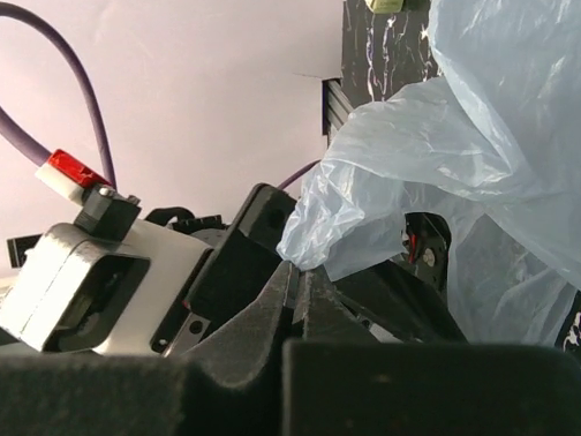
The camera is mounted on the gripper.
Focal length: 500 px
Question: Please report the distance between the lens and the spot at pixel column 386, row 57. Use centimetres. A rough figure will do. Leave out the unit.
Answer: 56

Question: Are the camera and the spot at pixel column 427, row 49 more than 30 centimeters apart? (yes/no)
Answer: Yes

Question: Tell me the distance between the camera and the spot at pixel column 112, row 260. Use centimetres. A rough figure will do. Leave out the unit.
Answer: 19

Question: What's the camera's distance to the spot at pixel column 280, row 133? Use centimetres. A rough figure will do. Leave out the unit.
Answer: 83

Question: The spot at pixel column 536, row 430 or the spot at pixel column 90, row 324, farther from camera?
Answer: spot at pixel column 90, row 324

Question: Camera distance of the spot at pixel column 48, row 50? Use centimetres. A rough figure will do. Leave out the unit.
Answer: 69

